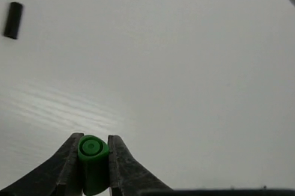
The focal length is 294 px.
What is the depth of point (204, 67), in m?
0.393
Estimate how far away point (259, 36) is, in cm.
45.9
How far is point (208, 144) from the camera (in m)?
0.406
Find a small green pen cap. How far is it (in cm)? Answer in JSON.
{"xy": [92, 165], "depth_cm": 11.6}
